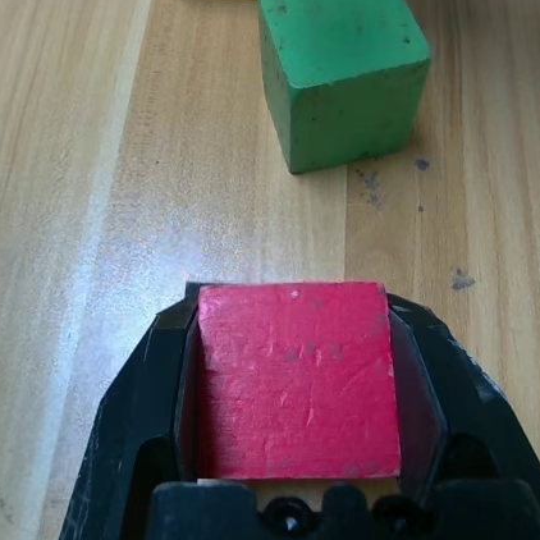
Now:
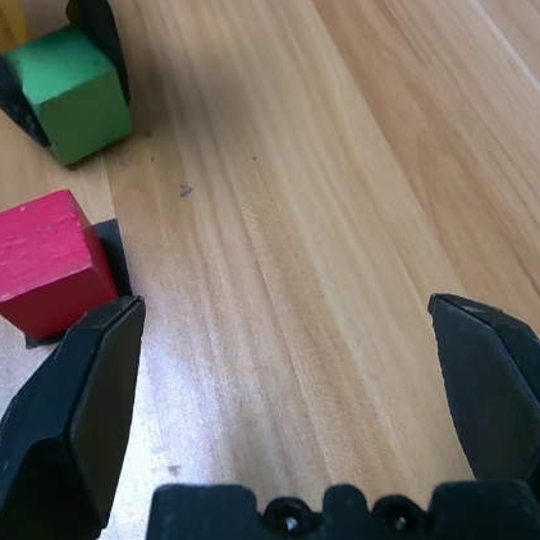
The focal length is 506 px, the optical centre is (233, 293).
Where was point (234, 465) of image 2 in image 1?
out of view
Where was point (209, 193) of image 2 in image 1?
[499, 298]
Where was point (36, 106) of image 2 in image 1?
[291, 90]
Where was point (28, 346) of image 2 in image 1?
hidden
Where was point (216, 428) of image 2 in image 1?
out of view
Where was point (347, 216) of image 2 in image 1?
out of view
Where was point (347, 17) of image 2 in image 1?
out of view
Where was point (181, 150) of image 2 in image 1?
[469, 207]
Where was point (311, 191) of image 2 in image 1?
out of view
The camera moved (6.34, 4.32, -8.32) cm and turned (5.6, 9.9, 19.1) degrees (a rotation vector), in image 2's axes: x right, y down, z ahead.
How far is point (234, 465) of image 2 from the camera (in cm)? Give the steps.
Match in image 1: out of view, so can't triangulate
Depth by eye ≈ 18.8 cm
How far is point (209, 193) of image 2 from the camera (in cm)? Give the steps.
Match in image 1: (499, 298)
Lens distortion: small
Without the rotation = (499, 298) rotated by (-5.6, -9.9, -19.1) degrees = (393, 277)
Parallax in x = 393 − 209 = 184 px
Pixels from centre = 393 − 233 = 160 px
Depth = (focal length × move right − pixels from centre × move ahead) / parallax = (506 × 6.34 − 160 × (-8.32)) / 184 = (3208.04 − (-1331.2)) / 184 = 4539.24 / 184 = 24.7 cm
